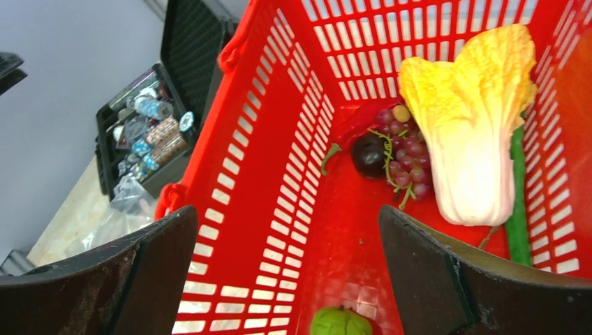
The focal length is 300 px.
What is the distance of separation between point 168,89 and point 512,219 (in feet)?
2.142

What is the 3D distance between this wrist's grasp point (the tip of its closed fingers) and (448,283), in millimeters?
81

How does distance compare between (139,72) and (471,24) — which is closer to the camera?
(471,24)

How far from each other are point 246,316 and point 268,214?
10.3 centimetres

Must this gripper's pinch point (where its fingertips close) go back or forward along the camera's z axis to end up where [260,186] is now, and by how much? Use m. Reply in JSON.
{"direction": "forward", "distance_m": 0.165}

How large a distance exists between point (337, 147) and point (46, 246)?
689mm

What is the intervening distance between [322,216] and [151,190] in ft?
1.119

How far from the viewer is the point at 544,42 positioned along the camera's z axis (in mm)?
316

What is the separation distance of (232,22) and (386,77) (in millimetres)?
241

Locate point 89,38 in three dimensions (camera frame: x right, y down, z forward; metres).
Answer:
(-0.517, -0.328, 0.747)

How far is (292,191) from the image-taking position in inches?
14.65

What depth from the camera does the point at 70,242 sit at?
25.26 inches

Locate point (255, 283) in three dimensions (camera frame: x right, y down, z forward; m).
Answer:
(-0.041, 0.116, 0.308)

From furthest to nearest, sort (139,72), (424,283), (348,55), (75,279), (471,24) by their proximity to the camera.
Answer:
(139,72) → (348,55) → (471,24) → (424,283) → (75,279)

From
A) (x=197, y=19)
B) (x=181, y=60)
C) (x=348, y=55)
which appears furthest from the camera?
(x=181, y=60)

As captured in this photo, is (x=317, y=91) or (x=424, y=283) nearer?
(x=424, y=283)

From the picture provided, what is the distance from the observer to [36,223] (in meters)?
0.736

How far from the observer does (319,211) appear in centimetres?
43.1

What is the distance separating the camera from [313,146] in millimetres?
418

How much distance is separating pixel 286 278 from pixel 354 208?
138mm

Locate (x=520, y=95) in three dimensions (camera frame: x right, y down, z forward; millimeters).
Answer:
(230, -75, 306)

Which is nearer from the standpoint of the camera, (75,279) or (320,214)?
(75,279)

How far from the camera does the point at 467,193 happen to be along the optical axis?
317mm

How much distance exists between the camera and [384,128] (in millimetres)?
409

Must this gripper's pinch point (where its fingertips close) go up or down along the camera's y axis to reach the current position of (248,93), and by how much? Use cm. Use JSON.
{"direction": "up", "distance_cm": 9.6}

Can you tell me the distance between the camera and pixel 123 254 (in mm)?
84

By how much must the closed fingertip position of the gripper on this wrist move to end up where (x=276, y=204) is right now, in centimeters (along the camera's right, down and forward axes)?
(-1.8, 1.8, 19.2)
